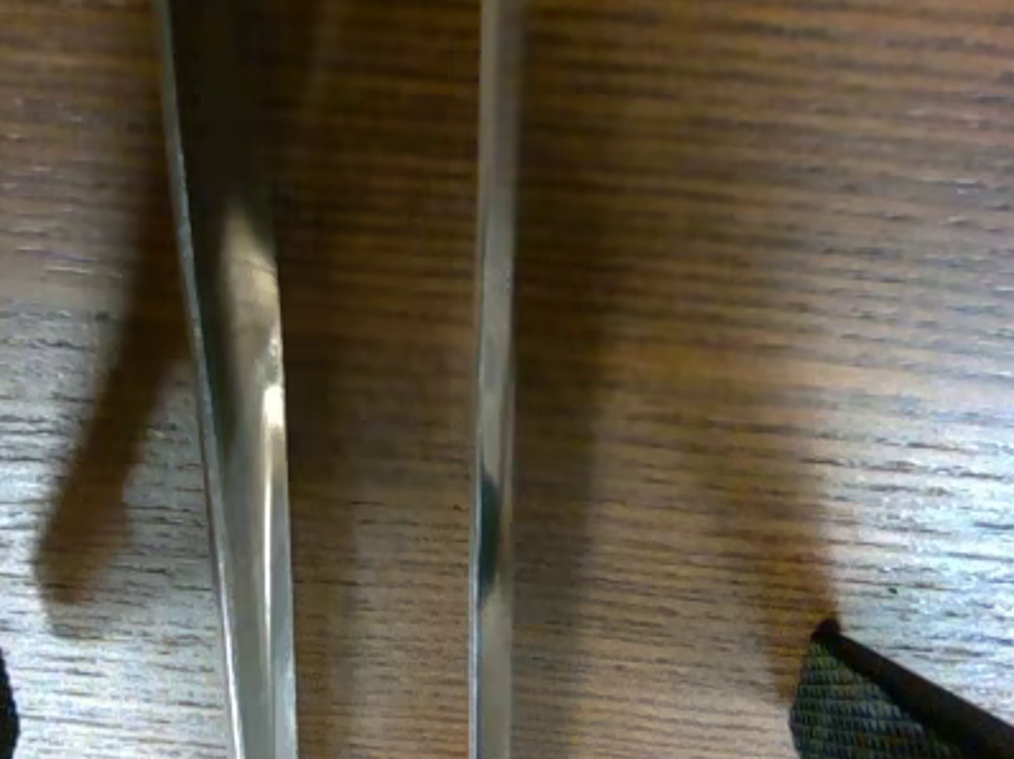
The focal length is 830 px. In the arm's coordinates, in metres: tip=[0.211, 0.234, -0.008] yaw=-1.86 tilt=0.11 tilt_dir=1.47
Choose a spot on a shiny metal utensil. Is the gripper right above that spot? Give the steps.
Shiny metal utensil: at (217, 133)
Where the gripper would land: (408, 647)
Error right in the image ≈ -0.018 m
Error up in the image ≈ 0.060 m
Image right, in the arm's axes = (cos(yaw), sin(yaw)) = (cos(-1.86), sin(-1.86)) = (-0.285, -0.958)
Image up, in the arm's axes = (-sin(yaw), cos(yaw)) = (0.958, -0.285)
Move = error right × image right + error up × image up = -0.018 × (-0.285, -0.958) + 0.060 × (0.958, -0.285) = (0.063, 0.000) m
New position = tip + move = (0.211, 0.234) + (0.063, 0.000) = (0.274, 0.234) m
Distance to move = √(0.063² + 0.000²) = 0.063 m
Lined up (within 0.02 m)? 0.063 ≥ 0.02, so no
